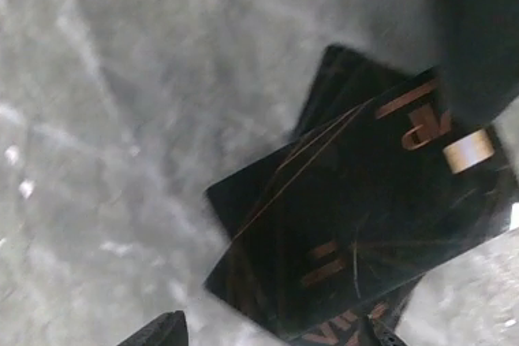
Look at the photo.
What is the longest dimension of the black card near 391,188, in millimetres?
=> 97
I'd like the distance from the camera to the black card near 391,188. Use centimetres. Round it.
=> 18
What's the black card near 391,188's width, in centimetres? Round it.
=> 5
